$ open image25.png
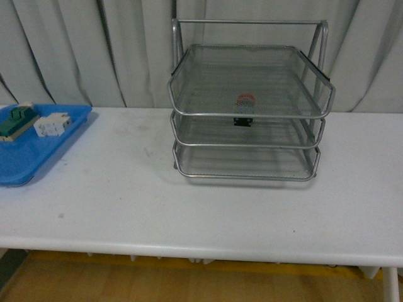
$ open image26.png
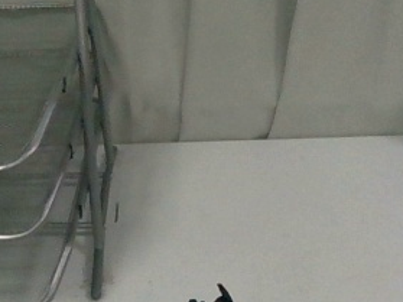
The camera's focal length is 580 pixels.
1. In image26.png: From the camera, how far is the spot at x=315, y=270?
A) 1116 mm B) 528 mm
B
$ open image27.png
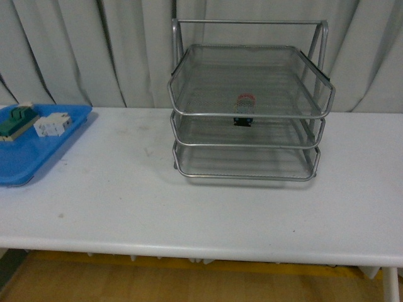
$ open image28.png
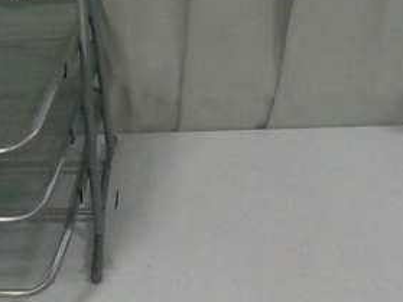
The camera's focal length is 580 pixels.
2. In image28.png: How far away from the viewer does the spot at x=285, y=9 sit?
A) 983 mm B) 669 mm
B
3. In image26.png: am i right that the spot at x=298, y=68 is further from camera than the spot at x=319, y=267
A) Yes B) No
A
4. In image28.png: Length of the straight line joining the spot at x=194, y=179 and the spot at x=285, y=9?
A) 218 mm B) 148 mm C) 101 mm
A
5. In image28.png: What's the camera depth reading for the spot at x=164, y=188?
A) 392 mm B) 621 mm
B
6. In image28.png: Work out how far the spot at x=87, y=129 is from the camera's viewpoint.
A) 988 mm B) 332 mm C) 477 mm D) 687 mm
C
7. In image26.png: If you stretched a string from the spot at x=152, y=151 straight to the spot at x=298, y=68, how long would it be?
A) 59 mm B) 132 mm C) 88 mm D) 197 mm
D
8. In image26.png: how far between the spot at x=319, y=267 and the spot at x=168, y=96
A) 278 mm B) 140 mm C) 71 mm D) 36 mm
A
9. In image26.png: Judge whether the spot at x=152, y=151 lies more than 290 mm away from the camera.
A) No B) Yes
B
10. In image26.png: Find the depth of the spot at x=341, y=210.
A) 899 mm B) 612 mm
B
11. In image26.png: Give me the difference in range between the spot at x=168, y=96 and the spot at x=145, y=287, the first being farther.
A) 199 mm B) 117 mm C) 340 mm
A
